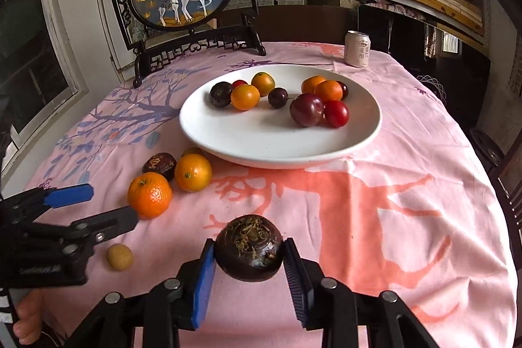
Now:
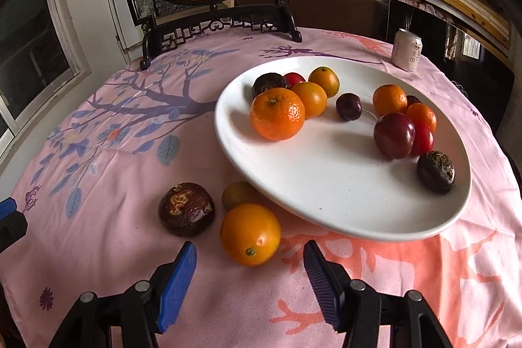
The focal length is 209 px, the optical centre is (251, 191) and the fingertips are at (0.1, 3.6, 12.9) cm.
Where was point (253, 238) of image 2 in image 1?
[190, 169]
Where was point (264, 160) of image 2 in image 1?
[208, 133]
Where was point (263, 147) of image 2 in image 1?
[209, 127]
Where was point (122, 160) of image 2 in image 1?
[120, 149]
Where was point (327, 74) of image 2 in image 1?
[263, 77]
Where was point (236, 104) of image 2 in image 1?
[197, 105]
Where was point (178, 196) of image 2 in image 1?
[154, 159]
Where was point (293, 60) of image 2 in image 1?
[243, 70]
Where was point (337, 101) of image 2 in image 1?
[268, 95]
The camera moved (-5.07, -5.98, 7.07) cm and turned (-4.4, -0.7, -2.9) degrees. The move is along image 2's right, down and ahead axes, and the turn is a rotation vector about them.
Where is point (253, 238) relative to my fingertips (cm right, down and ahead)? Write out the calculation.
Same point in image 1: (190, 169)
Lens distortion: small
Corrected for the turn = (190, 169) rotated by (4.4, 0.7, 2.9) degrees = (194, 150)
Disparity in y = 150 - 238 = -88 px
Pixels from centre = 150 - 191 = -41 px
Depth = (focal length × move down - pixels from centre × move ahead) / disparity = (209 × (-5.98) - (-41) × 7.07) / (-88) = (-1249.82 - (-289.87)) / (-88) = -959.95 / (-88) = 10.9 cm
Right of the camera = (x - centre x) × depth / focal length = (253 - 251) × 10.9 / 209 = 0.1 cm
Down from the camera = (y - centre y) × depth / focal length = (238 - 191) × 10.9 / 209 = 2.5 cm
Offset = (right, down, depth) - fingertips = (0.1, 2.5, 10.9) - (0.1, 3.6, 12.9) = (0.0, -1.1, -2.0) cm
Between the fingers? maybe
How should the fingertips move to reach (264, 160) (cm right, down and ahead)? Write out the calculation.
Same point in image 1: (208, 133)
Lens distortion: small
Corrected for the turn = (208, 133) rotated by (4.4, 0.7, 2.9) degrees = (213, 113)
Disparity in x = 213 - 264 = -51 px
Pixels from centre = 213 - 251 = -38 px
Depth = (focal length × move right - pixels from centre × move ahead) / disparity = (209 × (-5.07) - (-38) × 7.07) / (-51) = (-1059.63 - (-268.66)) / (-51) = -790.97 / (-51) = 15.5 cm
Right of the camera = (x - centre x) × depth / focal length = (264 - 251) × 15.5 / 209 = 1.0 cm
Down from the camera = (y - centre y) × depth / focal length = (160 - 191) × 15.5 / 209 = -2.3 cm
Offset = (right, down, depth) - fingertips = (1.0, -2.3, 15.5) - (0.1, 3.6, 12.9) = (0.9, -5.9, 2.6) cm
Between the fingers? no
